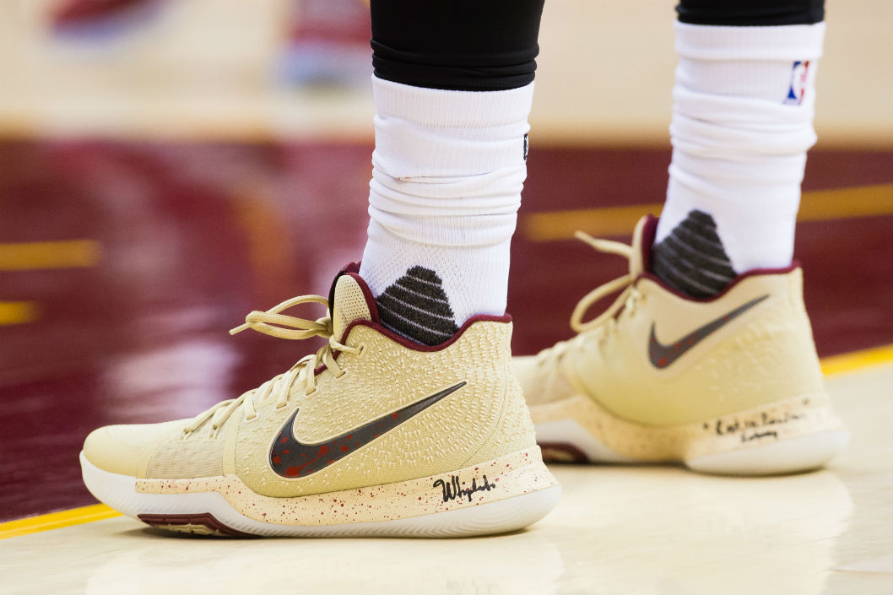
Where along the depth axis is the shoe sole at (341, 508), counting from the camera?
Around 42.3 in.

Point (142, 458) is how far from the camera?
Around 43.3 in.

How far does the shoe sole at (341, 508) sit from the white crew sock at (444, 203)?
Around 8.3 in.

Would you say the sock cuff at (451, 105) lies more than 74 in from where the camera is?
No.

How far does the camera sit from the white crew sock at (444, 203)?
Around 41.1 in.

